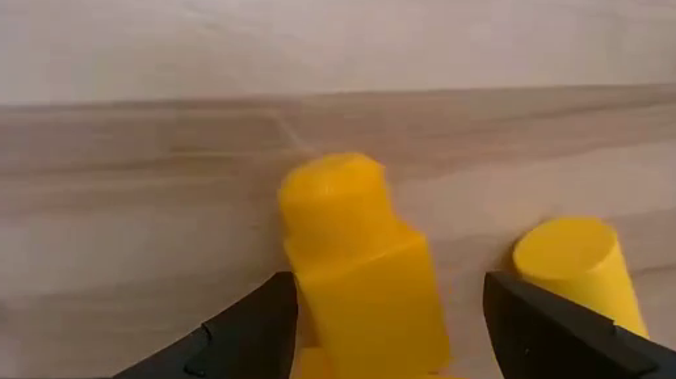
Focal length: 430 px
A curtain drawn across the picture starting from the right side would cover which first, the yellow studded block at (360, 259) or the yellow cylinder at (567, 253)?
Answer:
The yellow cylinder.
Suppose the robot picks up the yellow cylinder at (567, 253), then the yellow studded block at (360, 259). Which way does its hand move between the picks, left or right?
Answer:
Left.
